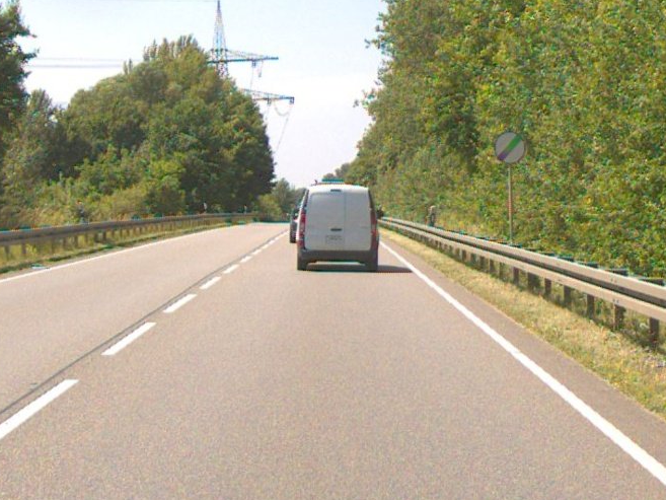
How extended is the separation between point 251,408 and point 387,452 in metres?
2.19

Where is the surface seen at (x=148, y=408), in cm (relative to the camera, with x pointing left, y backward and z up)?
(133, -1182, -108)

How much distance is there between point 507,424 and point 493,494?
8.18ft

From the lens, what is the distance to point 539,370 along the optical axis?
14713 mm

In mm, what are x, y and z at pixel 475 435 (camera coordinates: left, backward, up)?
(-932, -10688, -1151)

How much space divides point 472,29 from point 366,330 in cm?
5526

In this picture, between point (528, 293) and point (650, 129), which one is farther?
point (528, 293)

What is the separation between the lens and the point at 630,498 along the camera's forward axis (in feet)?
27.7

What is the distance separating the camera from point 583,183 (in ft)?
94.1

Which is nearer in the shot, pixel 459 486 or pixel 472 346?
pixel 459 486

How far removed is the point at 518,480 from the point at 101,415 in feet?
11.8

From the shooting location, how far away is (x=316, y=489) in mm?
8579

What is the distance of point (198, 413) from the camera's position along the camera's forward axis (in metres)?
11.6

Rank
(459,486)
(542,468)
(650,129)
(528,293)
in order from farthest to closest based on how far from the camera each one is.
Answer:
(528,293) → (650,129) → (542,468) → (459,486)

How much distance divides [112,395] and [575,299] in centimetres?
1117

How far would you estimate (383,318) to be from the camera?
20.6m

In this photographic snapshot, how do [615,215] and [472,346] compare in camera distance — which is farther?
[615,215]

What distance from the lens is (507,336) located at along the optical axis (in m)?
18.4

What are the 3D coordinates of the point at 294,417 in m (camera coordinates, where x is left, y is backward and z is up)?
(0.26, -11.36, -1.10)

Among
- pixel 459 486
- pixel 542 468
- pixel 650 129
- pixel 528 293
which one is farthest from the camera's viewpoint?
pixel 528 293

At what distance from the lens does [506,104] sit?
4044 cm

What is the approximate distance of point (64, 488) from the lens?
338 inches

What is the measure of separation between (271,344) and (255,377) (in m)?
3.20
